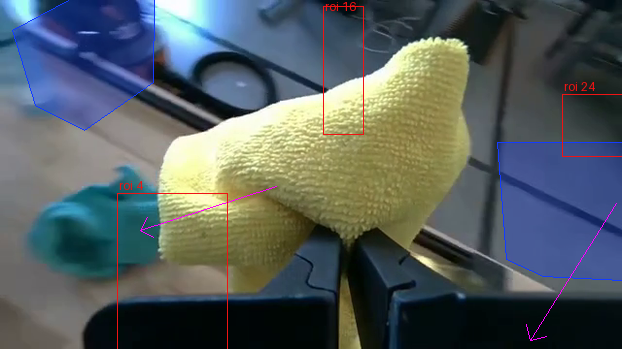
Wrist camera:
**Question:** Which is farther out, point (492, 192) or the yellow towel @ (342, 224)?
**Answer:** Point (492, 192).

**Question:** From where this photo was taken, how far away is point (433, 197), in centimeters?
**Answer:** Approximately 9.9 cm.

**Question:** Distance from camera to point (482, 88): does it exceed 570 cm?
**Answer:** No.

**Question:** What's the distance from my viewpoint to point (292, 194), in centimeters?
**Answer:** Approximately 9.5 cm.

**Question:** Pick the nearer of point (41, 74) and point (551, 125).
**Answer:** Point (41, 74).

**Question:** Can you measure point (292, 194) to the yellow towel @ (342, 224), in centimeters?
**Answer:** Approximately 1.7 cm.

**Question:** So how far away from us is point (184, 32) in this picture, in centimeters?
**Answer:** Approximately 213.2 cm.

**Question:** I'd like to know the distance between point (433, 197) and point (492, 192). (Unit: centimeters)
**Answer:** Approximately 201.3 cm.

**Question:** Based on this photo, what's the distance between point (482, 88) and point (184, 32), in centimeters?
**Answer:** Approximately 226.8 cm.

